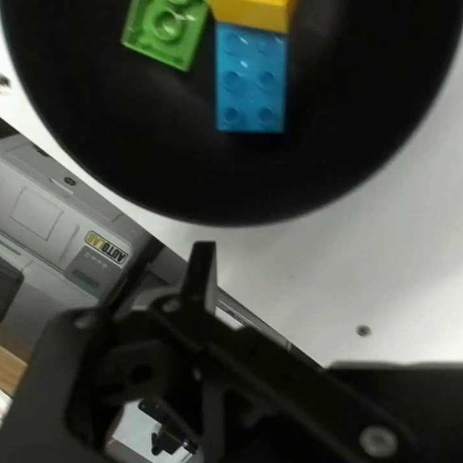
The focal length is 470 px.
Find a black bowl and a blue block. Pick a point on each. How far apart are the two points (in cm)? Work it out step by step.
Black bowl: at (124, 108), depth ≈ 22.8 cm
Blue block: at (250, 84), depth ≈ 21.7 cm
Offset across the image ≈ 6.2 cm
Depth offset = 22.8 - 21.7 = 1.1 cm
Total distance = sqrt(offset across the image^2 + depth offset^2) = sqrt(6.2^2 + 1.1^2) = 6.3 cm
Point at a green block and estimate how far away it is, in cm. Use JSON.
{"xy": [164, 21], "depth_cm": 21.9}
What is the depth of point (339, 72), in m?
0.22
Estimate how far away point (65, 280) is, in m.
0.95
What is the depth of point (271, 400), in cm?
7.9
